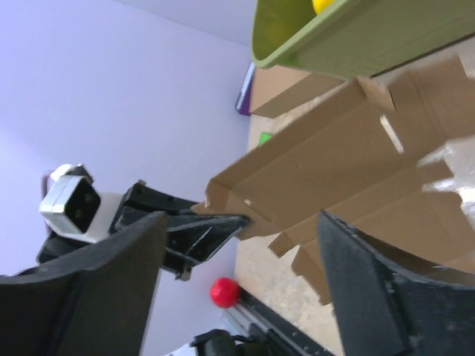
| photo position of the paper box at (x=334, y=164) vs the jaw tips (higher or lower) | higher |
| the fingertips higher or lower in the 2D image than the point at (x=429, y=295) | higher |
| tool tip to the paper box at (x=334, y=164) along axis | 6 cm |
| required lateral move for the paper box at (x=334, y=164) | right |
